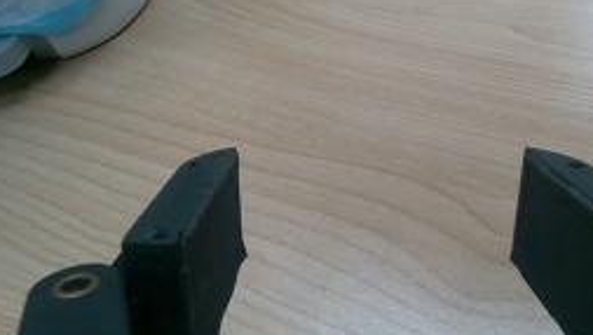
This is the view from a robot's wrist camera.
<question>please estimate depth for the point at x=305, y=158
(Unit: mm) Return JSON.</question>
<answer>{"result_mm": 203}</answer>
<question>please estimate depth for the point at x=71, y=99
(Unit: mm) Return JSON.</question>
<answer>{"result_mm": 264}</answer>
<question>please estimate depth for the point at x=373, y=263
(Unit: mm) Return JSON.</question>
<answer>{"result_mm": 166}</answer>
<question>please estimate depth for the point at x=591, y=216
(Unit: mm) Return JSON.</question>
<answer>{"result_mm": 76}</answer>
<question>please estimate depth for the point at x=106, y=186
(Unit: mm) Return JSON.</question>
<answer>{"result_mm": 218}</answer>
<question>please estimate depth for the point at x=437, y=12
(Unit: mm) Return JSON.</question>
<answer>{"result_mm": 246}</answer>
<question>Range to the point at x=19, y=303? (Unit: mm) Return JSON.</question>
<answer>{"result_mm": 188}</answer>
